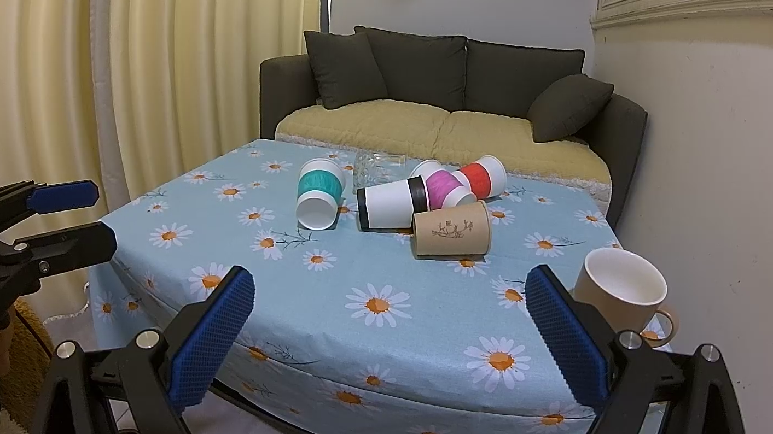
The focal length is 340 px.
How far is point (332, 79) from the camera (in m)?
1.261
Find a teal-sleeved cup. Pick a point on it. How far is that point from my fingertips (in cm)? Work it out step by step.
Where the fingertips would meet: pixel (389, 270), depth ≈ 12.9 cm
Teal-sleeved cup: pixel (323, 178), depth ≈ 46.6 cm
Forward = object depth − fingertip depth = 46.6 − 12.9 = 33.7 cm
Right of the fingertips ≈ -9.1 cm
Down from the fingertips ≈ -3.5 cm
Straight-line distance = √(forward² + right² + down²) = √(33.7² + (-9.1)² + (-3.5)²) = 35.1 cm
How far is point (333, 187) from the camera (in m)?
0.464
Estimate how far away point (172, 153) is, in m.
0.992
